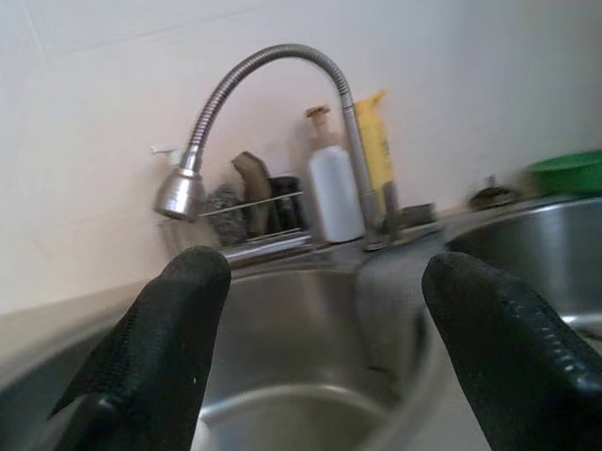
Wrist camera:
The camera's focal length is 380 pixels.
* **distant one of the surface at <160, 278>, the surface at <308, 427>:** the surface at <308, 427>
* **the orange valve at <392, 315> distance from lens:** orange valve not visible
* **sensor-to-surface at <534, 334> distance:** 6 centimetres
* **tap (x, y):** <271, 53>
